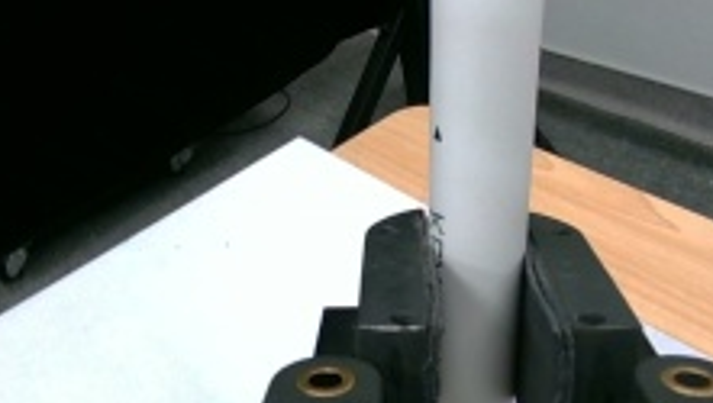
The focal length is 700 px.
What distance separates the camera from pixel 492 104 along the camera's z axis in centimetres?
8.1

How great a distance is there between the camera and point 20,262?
58.06 inches

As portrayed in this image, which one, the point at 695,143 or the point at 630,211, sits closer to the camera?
the point at 630,211

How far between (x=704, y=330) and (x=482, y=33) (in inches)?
10.68

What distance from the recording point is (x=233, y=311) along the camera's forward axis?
1.125ft

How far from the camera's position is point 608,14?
4.613 ft

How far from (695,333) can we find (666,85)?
123.0cm

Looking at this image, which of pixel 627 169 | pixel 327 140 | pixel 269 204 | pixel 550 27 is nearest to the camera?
pixel 269 204

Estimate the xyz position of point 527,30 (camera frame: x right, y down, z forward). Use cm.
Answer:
(1.9, -1.9, 7.9)

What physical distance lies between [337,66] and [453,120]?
6.257 ft

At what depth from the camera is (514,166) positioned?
0.084 metres

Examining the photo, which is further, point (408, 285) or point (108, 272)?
point (108, 272)

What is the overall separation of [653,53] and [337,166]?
1.164 meters

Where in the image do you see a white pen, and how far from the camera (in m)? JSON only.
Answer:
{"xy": [485, 162], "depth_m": 0.083}

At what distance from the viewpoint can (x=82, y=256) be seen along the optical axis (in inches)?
58.46

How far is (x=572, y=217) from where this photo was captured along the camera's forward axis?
375 millimetres

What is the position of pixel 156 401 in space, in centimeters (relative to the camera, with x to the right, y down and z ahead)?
(-8.6, 8.7, 30.8)

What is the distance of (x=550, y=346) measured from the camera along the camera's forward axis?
0.251 feet
